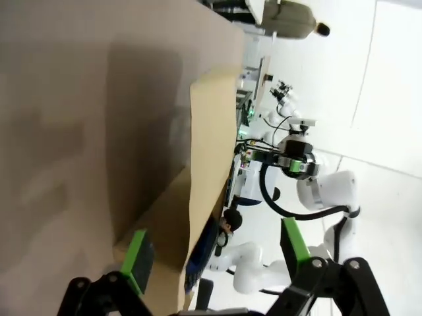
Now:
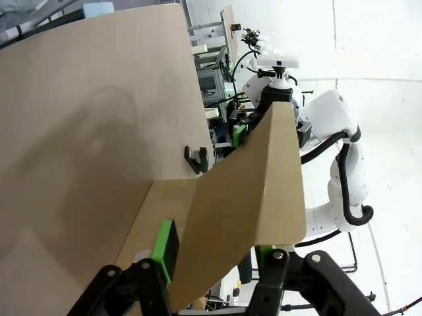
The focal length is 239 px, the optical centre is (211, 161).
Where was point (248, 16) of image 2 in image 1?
[282, 71]
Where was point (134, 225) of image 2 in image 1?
[165, 189]
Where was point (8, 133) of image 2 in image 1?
[137, 43]
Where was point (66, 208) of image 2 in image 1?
[138, 134]
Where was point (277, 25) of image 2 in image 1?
[305, 89]
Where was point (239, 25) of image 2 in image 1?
[271, 76]
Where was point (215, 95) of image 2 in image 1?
hidden
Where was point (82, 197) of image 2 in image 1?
[149, 135]
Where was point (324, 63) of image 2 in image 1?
[335, 138]
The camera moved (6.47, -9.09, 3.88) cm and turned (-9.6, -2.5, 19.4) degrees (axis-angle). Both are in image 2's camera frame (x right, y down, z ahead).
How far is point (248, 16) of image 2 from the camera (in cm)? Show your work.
Same point in image 1: (282, 71)
Lens distortion: too large to triangulate
Estimated depth ≈ 318.1 cm
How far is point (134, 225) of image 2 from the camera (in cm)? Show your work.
Same point in image 1: (165, 189)
Lens distortion: too large to triangulate
Estimated depth ≈ 32.7 cm
